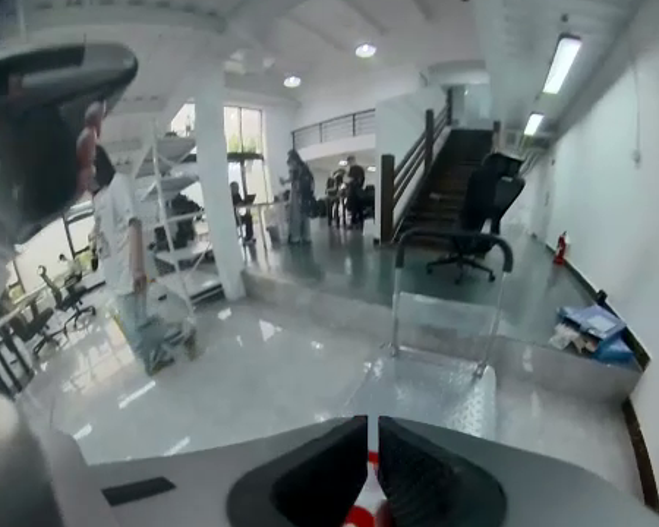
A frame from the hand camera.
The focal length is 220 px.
Prompt: Find the distance between the point at 467,199 and the camera.
Response: Roughly 4.7 feet

Prompt: Find the distance between the point at 532,256 and the camera.
Response: Roughly 8.0 feet

Prompt: Find the distance between the point at 281,147 and the camera.
Response: Roughly 23.9 feet

Prompt: Find the distance between the point at 434,391 and the camera.
Response: Roughly 2.6 feet

Prompt: Find the distance between the point at 444,322 and the camera.
Response: Roughly 3.0 feet

